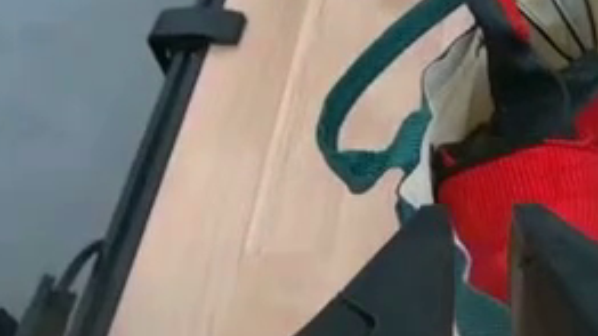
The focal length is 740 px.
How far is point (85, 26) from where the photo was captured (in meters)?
1.826

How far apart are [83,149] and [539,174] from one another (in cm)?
148.4

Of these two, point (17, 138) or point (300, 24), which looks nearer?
point (300, 24)

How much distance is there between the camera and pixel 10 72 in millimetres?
1783

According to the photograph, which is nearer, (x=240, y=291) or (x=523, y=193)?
(x=523, y=193)

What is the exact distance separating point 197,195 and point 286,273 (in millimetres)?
73

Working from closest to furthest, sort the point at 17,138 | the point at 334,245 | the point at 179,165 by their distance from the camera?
the point at 334,245
the point at 179,165
the point at 17,138

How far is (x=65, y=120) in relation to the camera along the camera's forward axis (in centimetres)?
165.9

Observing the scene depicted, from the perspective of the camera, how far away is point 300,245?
389mm

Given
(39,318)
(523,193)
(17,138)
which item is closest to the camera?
(523,193)

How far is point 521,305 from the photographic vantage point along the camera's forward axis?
0.096 m

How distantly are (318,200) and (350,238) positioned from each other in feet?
0.102

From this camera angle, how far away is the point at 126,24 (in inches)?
71.01

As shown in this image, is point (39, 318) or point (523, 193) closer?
point (523, 193)

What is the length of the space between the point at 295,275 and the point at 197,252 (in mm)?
55

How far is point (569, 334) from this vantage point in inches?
3.04

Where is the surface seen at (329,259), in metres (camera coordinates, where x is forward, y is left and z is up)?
(0.381, -0.017, -0.046)

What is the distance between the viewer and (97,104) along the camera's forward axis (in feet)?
5.472

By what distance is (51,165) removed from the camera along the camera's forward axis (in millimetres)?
1587

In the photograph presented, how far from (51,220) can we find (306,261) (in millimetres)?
1218

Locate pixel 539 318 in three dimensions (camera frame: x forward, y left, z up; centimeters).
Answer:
(8.8, -2.9, -1.8)

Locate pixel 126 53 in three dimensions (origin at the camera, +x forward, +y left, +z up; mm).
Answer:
(1744, 382, 261)

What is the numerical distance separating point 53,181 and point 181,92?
1166 millimetres
